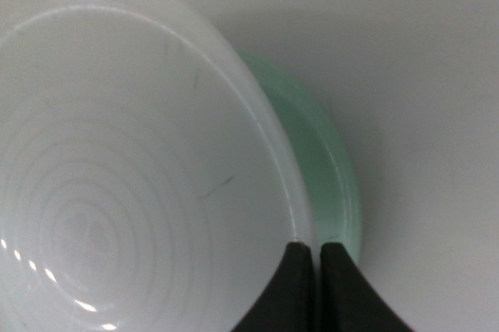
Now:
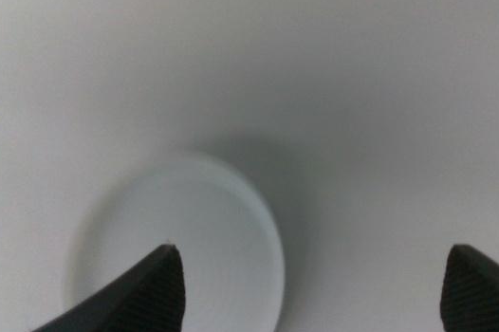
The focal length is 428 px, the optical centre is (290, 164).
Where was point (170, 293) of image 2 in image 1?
on the gripper
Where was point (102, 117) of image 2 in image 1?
out of view
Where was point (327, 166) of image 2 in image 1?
[412, 37]
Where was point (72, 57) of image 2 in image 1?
out of view
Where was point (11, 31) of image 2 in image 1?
out of view
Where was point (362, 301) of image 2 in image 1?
[463, 245]
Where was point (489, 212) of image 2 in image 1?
out of view
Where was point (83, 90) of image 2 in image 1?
out of view
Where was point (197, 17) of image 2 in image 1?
out of view
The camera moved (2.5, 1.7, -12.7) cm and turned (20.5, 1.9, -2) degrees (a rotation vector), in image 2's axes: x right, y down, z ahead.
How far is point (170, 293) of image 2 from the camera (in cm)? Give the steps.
Same point in image 1: it moves with the camera, so can't triangulate
Estimated depth ≈ 10.7 cm
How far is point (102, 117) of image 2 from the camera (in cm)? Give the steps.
Same point in image 1: out of view, so can't triangulate
Estimated depth ≈ 42.1 cm
